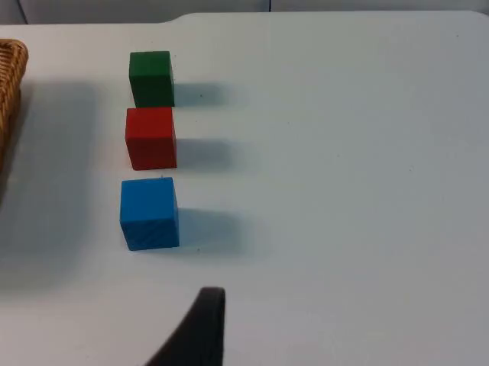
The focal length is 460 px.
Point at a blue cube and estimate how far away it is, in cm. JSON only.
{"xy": [148, 200], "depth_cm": 42.7}
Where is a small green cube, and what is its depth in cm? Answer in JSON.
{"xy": [150, 68], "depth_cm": 56.0}
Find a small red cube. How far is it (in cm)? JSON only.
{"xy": [150, 130], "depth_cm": 49.6}
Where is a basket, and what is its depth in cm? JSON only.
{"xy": [14, 55], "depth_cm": 55.2}
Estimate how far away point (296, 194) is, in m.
0.502
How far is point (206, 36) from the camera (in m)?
0.697
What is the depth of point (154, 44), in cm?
67.9
